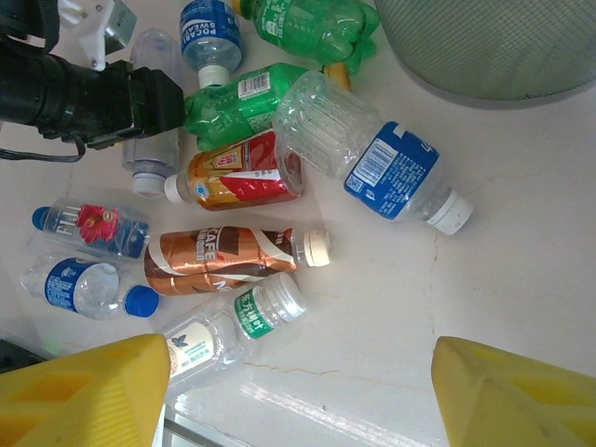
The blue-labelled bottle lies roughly 35.8 centimeters from the fingertips.
